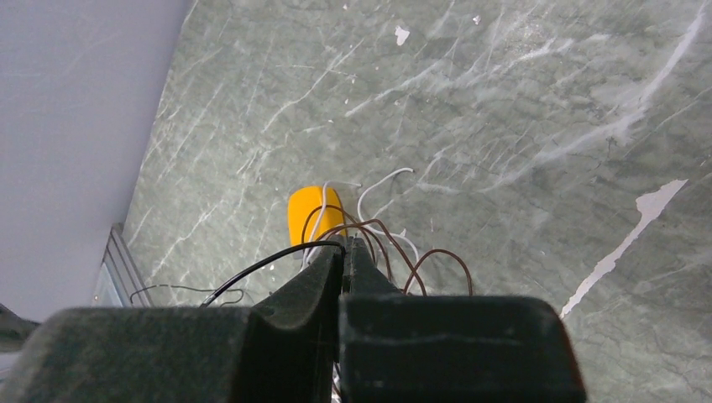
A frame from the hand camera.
What's the depth to the spot at (363,138)? Close to 268 millimeters.
What's the depth to the spot at (491,386)? Close to 29 millimeters.
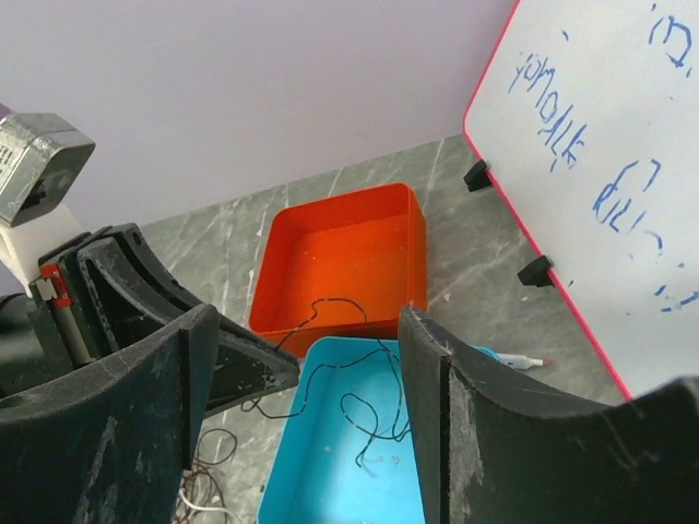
What's the depth to the spot at (2,313)? Close to 221 millimeters.
What's the depth to the spot at (664,310)? Close to 339 millimeters.
